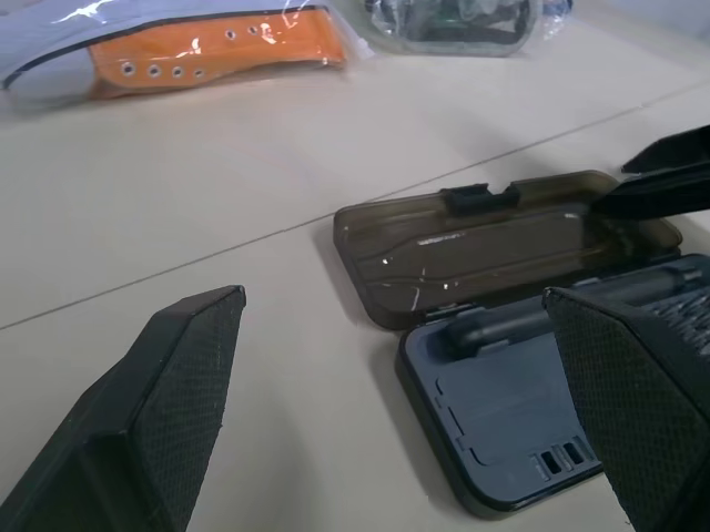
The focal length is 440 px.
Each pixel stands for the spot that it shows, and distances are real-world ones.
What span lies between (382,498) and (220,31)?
0.33m

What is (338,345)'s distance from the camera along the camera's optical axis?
197 mm

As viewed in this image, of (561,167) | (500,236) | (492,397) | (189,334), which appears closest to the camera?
(189,334)

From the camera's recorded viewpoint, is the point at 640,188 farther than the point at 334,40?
No

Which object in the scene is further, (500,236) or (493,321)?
(500,236)

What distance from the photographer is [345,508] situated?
14.9 cm

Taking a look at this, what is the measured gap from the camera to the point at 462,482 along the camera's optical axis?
14.9cm

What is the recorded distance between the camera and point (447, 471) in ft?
0.51

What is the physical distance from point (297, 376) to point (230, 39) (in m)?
0.28

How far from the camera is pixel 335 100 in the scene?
36.6 cm

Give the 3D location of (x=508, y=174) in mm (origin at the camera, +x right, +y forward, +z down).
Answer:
(109, 308, -65)

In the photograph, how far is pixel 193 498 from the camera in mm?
71

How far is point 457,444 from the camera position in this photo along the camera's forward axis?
156 mm

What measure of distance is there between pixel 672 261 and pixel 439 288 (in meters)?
0.13

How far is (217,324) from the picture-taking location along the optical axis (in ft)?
0.28

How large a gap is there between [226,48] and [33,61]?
0.13m

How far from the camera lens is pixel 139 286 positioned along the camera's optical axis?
20.8cm

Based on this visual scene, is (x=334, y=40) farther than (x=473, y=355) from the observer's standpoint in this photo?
Yes

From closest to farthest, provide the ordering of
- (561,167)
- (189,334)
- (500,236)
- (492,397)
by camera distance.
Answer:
(189,334) < (492,397) < (500,236) < (561,167)

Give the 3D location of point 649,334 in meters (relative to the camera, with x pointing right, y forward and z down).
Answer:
(0.048, 0.070, 0.011)

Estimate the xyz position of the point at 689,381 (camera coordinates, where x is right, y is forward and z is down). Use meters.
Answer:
(0.047, 0.061, 0.016)

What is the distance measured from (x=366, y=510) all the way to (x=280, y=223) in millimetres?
155
